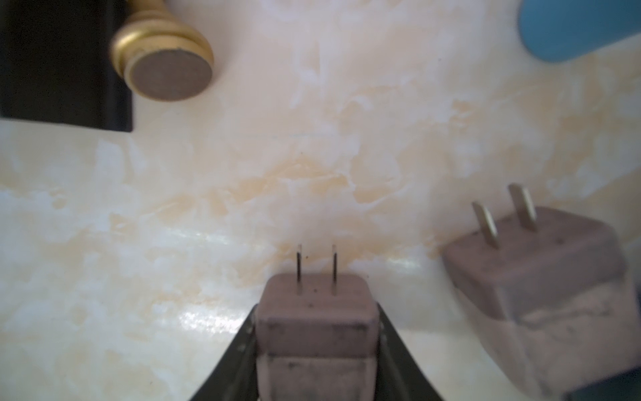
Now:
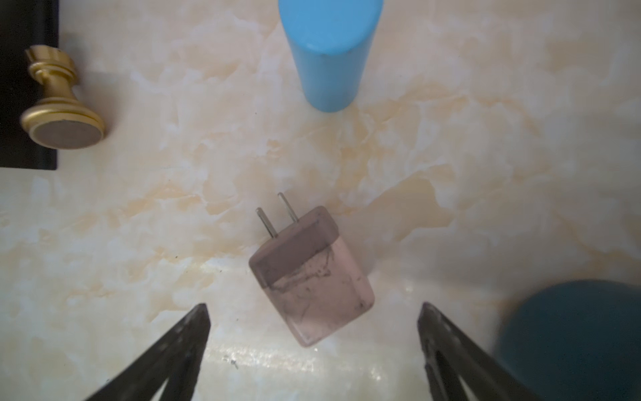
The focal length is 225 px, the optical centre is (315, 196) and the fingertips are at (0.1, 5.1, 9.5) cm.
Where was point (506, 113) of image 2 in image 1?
out of view
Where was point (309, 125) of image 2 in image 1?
[518, 81]
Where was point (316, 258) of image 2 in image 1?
[597, 290]
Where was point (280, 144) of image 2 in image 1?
[472, 108]
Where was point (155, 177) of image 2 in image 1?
[281, 148]
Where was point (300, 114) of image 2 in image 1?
[508, 64]
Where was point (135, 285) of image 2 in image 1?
[246, 290]
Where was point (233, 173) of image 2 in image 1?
[396, 147]
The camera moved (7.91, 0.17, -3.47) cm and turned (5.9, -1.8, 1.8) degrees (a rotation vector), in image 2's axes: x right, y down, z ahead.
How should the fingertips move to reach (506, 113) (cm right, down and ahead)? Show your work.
Same point in image 1: out of view, so can't triangulate
Depth ≈ 11.0 cm
Right of the camera ≈ 9.4 cm
Down from the camera ≈ -3.8 cm
Offset = (right, down, depth) − fingertips = (9.4, -3.8, 11.0) − (0.1, 5.1, 9.5) = (9.3, -8.9, 1.5) cm
Would the fingertips close on that exact spot? no
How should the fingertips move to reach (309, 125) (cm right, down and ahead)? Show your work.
Same point in image 1: (518, 81)
Lens distortion: small
Without the rotation = (518, 81) rotated by (-5.9, 1.8, -1.8) degrees = (518, 100)
Shift in x = 518 − 309 = 209 px
Pixels from centre = 518 − 315 = 203 px
Depth = (focal length × move right − pixels from centre × move ahead) ÷ shift = (225 × 7.91 − 203 × (-3.47)) ÷ 209 = (1779.75 − (-704.41)) ÷ 209 = 2484.16 ÷ 209 = 11.9 cm
Right of the camera ≈ -0.3 cm
Down from the camera ≈ -3.5 cm
Offset = (right, down, depth) − fingertips = (-0.3, -3.5, 11.9) − (0.1, 5.1, 9.5) = (-0.4, -8.6, 2.4) cm
Would the fingertips close on that exact spot? no
